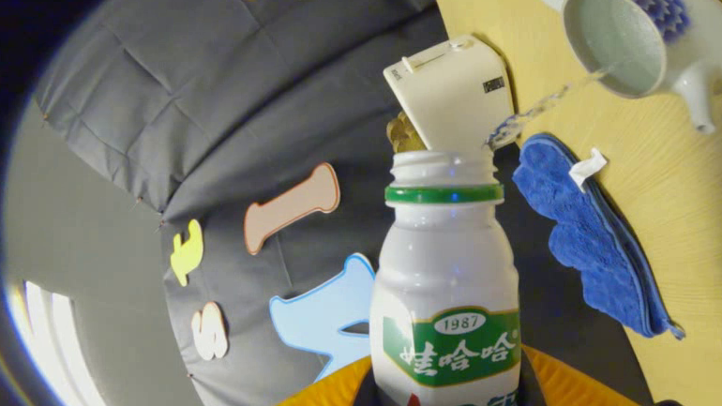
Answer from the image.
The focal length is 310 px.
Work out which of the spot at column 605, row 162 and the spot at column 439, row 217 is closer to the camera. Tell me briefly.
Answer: The spot at column 439, row 217.
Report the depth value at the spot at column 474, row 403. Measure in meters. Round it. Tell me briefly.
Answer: Roughly 0.08 m.
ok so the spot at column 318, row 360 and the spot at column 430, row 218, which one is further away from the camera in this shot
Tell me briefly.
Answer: That would be the spot at column 318, row 360.
